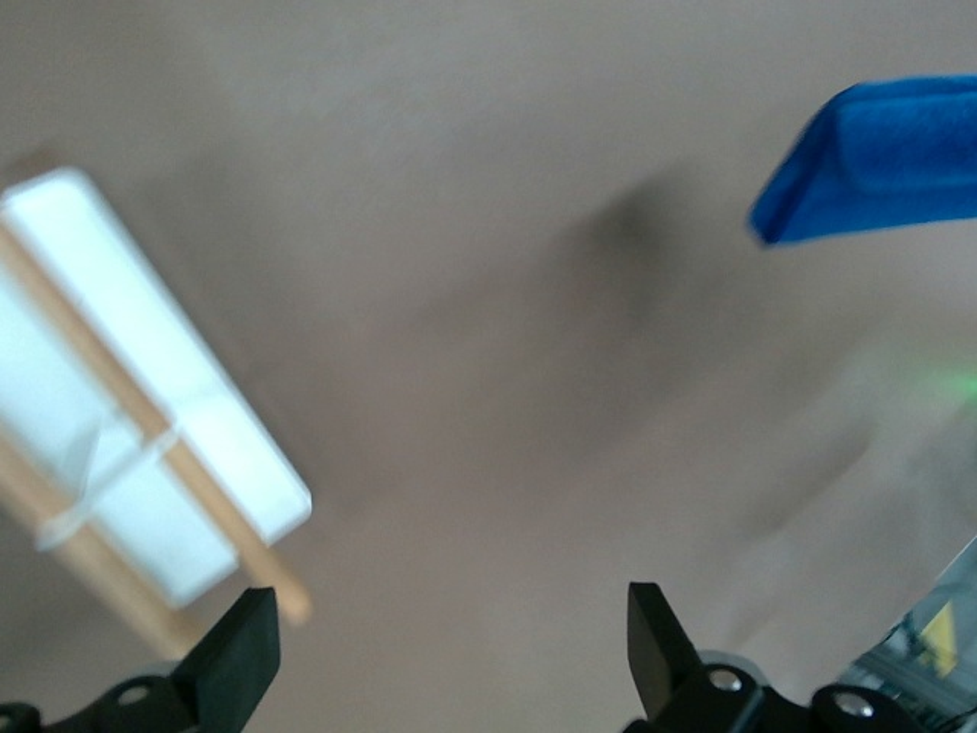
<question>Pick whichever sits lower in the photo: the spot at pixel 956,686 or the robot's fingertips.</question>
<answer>the spot at pixel 956,686</answer>
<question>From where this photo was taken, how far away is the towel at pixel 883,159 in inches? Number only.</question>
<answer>14</answer>
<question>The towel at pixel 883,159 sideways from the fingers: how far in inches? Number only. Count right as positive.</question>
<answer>10</answer>
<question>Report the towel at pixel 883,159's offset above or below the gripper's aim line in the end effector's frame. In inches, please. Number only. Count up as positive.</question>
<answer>7</answer>
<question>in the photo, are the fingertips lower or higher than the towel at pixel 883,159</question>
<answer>lower</answer>
